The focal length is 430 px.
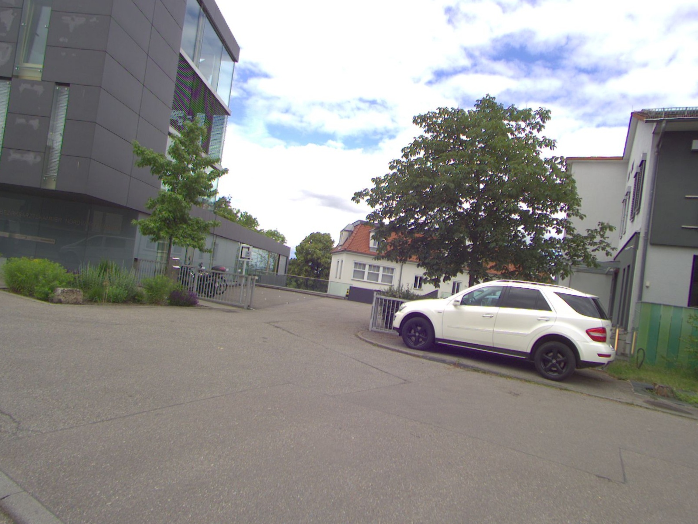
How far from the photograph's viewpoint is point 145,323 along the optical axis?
8.54m

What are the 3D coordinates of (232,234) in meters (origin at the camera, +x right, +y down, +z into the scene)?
(-7.44, -1.70, 27.99)

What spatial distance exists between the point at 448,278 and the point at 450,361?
4005 millimetres

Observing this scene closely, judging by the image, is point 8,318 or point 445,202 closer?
point 8,318

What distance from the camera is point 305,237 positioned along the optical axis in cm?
7399

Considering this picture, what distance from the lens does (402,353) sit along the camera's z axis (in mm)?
9149

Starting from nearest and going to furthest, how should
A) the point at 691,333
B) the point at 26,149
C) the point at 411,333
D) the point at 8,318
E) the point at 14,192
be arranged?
1. the point at 8,318
2. the point at 411,333
3. the point at 691,333
4. the point at 26,149
5. the point at 14,192

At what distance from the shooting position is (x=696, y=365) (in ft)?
35.1

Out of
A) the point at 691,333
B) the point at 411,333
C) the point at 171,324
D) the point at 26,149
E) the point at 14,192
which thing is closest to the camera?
the point at 171,324

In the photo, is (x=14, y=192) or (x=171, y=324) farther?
(x=14, y=192)

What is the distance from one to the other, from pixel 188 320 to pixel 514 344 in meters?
7.08

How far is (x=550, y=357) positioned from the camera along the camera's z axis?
8193 mm

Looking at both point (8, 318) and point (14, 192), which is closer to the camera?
point (8, 318)

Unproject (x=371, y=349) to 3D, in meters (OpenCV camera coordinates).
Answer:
(0.49, 1.84, 9.29)

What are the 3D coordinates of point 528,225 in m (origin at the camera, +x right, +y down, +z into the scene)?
(5.07, -0.98, 12.00)

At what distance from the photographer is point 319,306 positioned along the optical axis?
21.7 metres

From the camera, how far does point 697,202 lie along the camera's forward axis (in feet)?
44.2

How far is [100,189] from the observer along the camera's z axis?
46.6 ft

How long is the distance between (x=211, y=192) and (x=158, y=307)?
412 cm

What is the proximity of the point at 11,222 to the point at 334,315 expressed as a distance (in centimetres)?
1294

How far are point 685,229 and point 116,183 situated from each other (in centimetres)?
1882

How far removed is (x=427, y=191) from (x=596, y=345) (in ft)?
21.6

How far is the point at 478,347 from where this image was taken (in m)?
9.03
